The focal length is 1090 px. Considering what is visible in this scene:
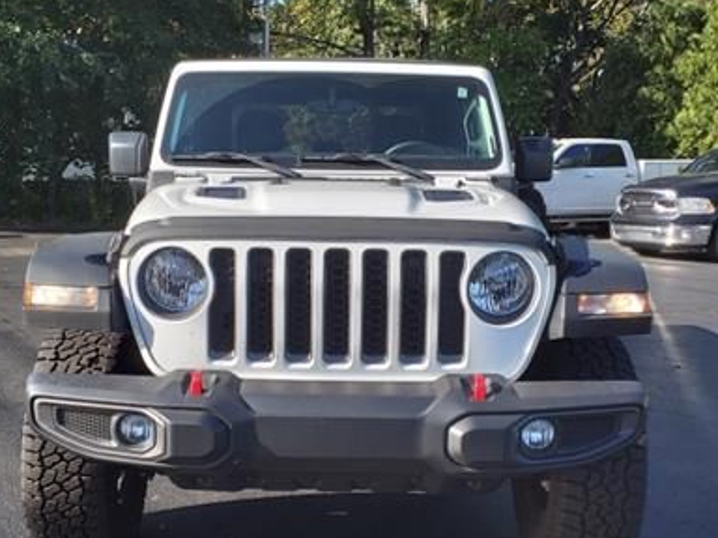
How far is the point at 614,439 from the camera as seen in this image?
3.36 m

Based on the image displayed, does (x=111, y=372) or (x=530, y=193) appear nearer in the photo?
(x=111, y=372)

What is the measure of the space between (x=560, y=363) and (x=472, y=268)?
517mm

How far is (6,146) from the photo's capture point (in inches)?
874

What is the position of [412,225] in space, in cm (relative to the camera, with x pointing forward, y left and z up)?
(342, -16, 14)

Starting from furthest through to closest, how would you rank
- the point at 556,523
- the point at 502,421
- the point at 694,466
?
the point at 694,466, the point at 556,523, the point at 502,421

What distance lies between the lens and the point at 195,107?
492 centimetres

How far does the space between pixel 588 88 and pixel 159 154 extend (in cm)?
2279

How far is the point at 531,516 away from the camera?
4120 mm

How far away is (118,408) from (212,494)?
6.08 feet

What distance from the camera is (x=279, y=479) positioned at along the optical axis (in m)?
3.39

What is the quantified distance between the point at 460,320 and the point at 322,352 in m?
0.45

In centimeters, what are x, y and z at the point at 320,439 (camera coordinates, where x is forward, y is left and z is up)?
(319, 11, -50)

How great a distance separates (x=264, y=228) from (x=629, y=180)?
17916 mm

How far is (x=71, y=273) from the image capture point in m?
3.53

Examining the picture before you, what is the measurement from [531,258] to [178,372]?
1167mm

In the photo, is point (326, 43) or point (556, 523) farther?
point (326, 43)

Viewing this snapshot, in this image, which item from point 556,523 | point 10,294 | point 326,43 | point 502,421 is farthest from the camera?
point 326,43

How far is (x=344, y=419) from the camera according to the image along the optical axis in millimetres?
3182

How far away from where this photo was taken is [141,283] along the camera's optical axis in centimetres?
348

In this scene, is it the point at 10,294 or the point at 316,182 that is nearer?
the point at 316,182

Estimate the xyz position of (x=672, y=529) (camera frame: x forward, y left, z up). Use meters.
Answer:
(4.67, -1.33, -1.11)

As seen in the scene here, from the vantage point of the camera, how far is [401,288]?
135 inches
